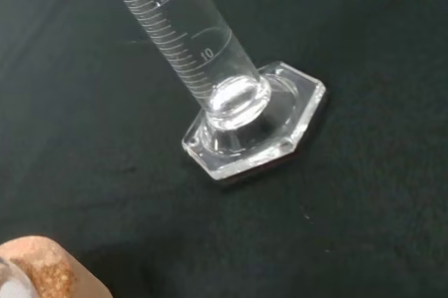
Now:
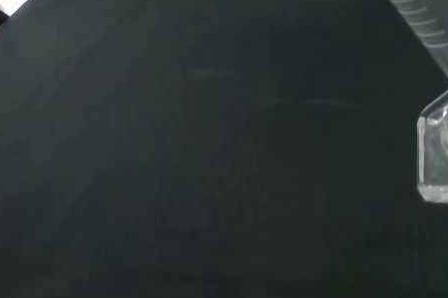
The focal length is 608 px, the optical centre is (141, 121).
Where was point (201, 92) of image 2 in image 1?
[128, 58]
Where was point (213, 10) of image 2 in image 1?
out of view
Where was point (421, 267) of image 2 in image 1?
[297, 153]
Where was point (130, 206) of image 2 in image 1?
[78, 159]
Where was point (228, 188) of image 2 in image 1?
[156, 128]
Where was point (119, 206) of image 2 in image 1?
[69, 161]
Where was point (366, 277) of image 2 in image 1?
[259, 168]
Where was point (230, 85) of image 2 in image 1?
[152, 48]
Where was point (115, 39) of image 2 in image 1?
[50, 26]
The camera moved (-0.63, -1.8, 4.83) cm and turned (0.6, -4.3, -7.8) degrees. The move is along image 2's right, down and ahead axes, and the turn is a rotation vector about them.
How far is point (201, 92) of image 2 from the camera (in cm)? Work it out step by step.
Match in image 1: (128, 58)
Lens distortion: small
With the camera's turn undone = (128, 58) rotated by (-0.6, 4.3, 7.8) degrees = (182, 66)
Parallax in y = 66 - 92 = -26 px
Pixels from centre = 66 - 121 = -55 px
Depth = (focal length * move down - pixels from centre * move ahead) / parallax = (608 * (-1.8) - (-55) * 4.83) / (-26) = (-1094.4 - (-265.65)) / (-26) = -828.75 / (-26) = 31.9 cm
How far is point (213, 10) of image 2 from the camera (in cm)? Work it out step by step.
Match in image 1: out of view, so can't triangulate
Depth by eye ~ 40.0 cm
